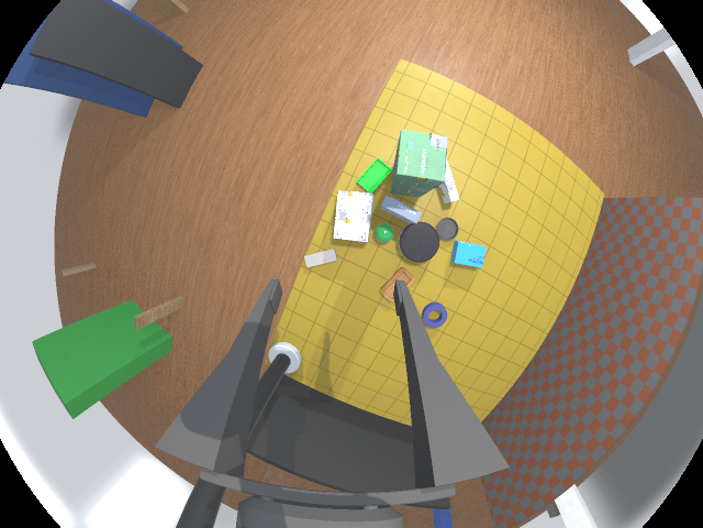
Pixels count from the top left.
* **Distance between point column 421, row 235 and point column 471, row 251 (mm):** 118 mm
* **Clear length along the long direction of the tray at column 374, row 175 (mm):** 65 mm
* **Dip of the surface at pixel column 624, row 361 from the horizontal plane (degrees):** 90°
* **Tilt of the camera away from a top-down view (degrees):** 12°
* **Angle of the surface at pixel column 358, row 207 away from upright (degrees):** 90°
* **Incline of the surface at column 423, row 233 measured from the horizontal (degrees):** 0°
